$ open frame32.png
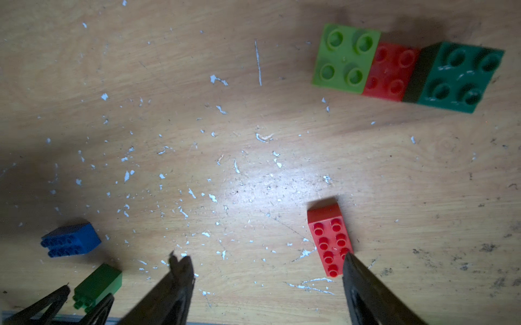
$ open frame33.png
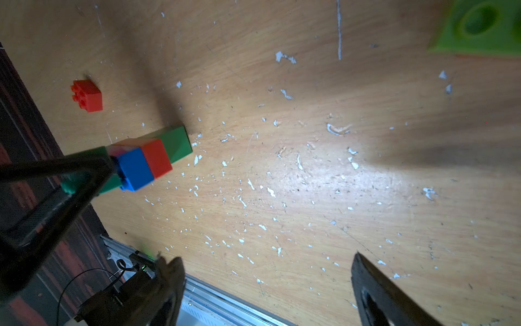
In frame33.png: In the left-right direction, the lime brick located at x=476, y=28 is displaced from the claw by 0.071 meters right.
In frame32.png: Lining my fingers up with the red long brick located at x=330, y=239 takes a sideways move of 0.061 meters right.
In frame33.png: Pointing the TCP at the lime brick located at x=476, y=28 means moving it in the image up.
